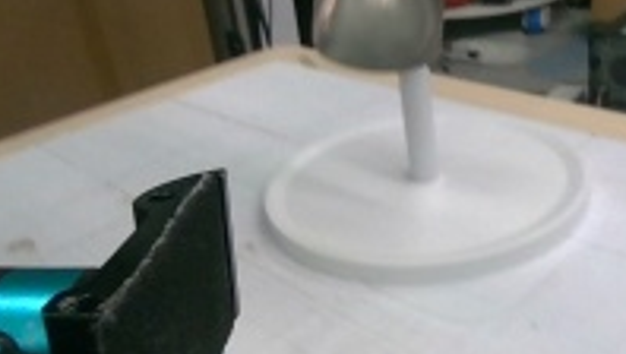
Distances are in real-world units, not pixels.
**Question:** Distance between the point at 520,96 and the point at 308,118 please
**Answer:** I get 19.4 cm.

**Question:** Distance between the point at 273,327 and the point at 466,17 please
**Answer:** I get 294.1 cm.

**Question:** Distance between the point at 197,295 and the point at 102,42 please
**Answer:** I get 195.7 cm.

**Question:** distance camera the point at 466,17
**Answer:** About 308.5 cm.

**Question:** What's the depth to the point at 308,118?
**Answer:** Around 59.8 cm.

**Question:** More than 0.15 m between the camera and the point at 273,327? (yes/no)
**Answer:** yes

